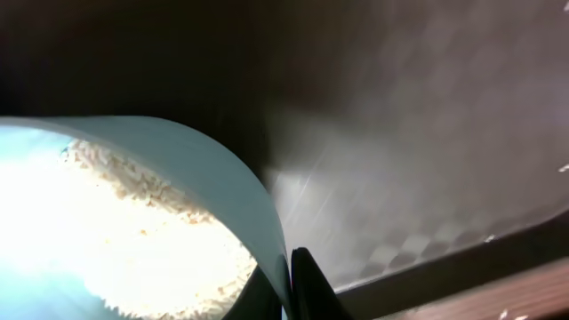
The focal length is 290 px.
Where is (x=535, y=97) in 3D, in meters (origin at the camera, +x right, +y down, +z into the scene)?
(0.106, -0.027, 0.122)

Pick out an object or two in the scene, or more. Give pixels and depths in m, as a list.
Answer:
- light-blue cup (204, 178): 0.086 m

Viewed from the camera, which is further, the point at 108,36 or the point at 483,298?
the point at 483,298

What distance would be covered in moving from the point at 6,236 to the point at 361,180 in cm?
14.6

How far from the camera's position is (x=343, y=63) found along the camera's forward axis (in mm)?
111

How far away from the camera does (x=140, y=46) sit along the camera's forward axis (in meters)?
0.10

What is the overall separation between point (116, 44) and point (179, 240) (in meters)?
0.08

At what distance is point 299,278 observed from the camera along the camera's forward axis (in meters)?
0.07

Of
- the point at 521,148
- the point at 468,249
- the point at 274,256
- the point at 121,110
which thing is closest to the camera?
the point at 274,256

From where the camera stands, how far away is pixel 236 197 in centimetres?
9.2

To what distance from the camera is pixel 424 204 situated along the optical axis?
138mm

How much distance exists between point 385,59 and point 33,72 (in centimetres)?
13.0

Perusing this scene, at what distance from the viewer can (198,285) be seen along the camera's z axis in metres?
0.13

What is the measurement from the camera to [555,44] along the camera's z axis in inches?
4.49

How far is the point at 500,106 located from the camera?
0.400ft

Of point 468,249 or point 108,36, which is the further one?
point 468,249

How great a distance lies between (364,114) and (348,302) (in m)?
0.10

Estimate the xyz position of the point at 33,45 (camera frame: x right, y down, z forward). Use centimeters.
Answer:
(-8.8, -4.0, 10.0)
